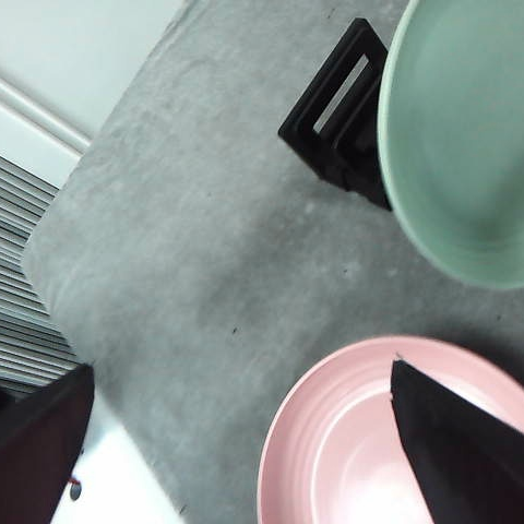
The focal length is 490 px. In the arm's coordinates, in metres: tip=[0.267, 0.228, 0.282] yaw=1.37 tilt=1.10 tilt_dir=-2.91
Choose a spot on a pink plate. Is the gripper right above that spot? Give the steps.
Pink plate: at (334, 463)
Going straight down, the gripper lands at: (513, 495)
Error right in the image ≈ -0.109 m
Error up in the image ≈ 0.028 m
Image right, in the arm's axes = (cos(yaw), sin(yaw)) = (cos(1.37), sin(1.37)) = (0.199, 0.980)
Image up, in the arm's axes = (-sin(yaw), cos(yaw)) = (-0.980, 0.199)
Move = error right * image right + error up * image up = -0.109 * (0.199, 0.980) + 0.028 * (-0.980, 0.199) = (-0.049, -0.101) m
Target = tip + move = (0.267, 0.228) + (-0.049, -0.101) = (0.218, 0.127) m
Distance to move = sqrt((-0.049)^2 + (-0.101)^2) = 0.112 m
Lined up (within 0.02 m)? 0.112 >= 0.02, so no
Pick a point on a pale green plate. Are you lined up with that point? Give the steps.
Pale green plate: at (481, 93)
Going straight down, the gripper lands at: (513, 495)
Error right in the image ≈ 0.064 m (measured parallel to the ground, though from here the point appears left of the landing spot)
Error up in the image ≈ 0.186 m
Image right, in the arm's axes = (cos(yaw), sin(yaw)) = (cos(1.37), sin(1.37)) = (0.199, 0.980)
Image up, in the arm's axes = (-sin(yaw), cos(yaw)) = (-0.980, 0.199)
Move = error right * image right + error up * image up = 0.064 * (0.199, 0.980) + 0.186 * (-0.980, 0.199) = (-0.170, 0.100) m
Target = tip + move = (0.267, 0.228) + (-0.170, 0.100) = (0.097, 0.328) m
Distance to move = sqrt((-0.170)^2 + 0.100^2) = 0.197 m
Lined up (within 0.02 m)? 0.197 >= 0.02, so no
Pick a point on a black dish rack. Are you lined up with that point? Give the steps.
Black dish rack: at (338, 150)
Going straight down, the gripper lands at: (513, 495)
Error right in the image ≈ -0.041 m
Error up in the image ≈ 0.240 m
Image right, in the arm's axes = (cos(yaw), sin(yaw)) = (cos(1.37), sin(1.37)) = (0.199, 0.980)
Image up, in the arm's axes = (-sin(yaw), cos(yaw)) = (-0.980, 0.199)
Move = error right * image right + error up * image up = -0.041 * (0.199, 0.980) + 0.240 * (-0.980, 0.199) = (-0.243, 0.008) m
Target = tip + move = (0.267, 0.228) + (-0.243, 0.008) = (0.024, 0.236) m
Distance to move = sqrt((-0.243)^2 + 0.008^2) = 0.243 m
Lined up (within 0.02 m)? 0.243 >= 0.02, so no
